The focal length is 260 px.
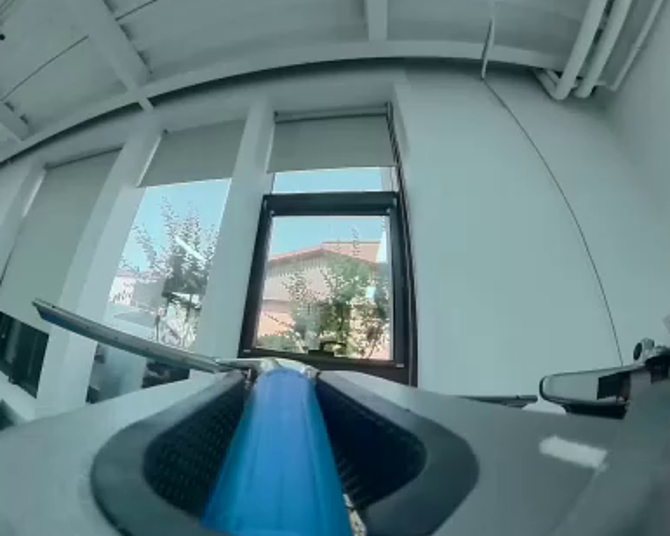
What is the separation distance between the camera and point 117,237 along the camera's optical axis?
4.015 ft

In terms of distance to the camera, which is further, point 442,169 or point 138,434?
point 442,169

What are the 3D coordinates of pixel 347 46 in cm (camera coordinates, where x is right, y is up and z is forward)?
(12.5, 124.3, 122.1)

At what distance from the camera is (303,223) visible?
4.710 feet

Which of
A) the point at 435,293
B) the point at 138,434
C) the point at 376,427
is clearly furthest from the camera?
the point at 435,293

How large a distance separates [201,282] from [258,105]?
3.600 ft

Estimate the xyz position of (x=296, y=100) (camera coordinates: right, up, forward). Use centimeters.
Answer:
(-20.4, 105.0, 144.8)

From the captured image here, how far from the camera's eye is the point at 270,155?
56.56 inches

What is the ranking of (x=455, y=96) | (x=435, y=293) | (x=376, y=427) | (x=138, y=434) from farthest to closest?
1. (x=455, y=96)
2. (x=435, y=293)
3. (x=376, y=427)
4. (x=138, y=434)

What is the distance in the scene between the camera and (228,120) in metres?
1.527

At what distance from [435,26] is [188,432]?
1945mm

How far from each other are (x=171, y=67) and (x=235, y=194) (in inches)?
51.38

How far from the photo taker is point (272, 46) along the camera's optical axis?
4.323 ft

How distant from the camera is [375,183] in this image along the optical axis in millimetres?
1430

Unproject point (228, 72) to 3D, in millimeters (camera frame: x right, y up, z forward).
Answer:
(-617, 1237, 1302)

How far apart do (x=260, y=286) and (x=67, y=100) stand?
8.185 ft

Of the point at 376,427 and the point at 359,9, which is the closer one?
the point at 376,427

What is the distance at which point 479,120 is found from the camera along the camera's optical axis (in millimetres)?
1239

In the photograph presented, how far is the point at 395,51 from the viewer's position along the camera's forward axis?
124.9 centimetres

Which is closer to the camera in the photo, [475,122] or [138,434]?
[138,434]

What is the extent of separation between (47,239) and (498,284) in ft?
9.902

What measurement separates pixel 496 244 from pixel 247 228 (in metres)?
1.073

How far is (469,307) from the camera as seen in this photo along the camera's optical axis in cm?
94.0
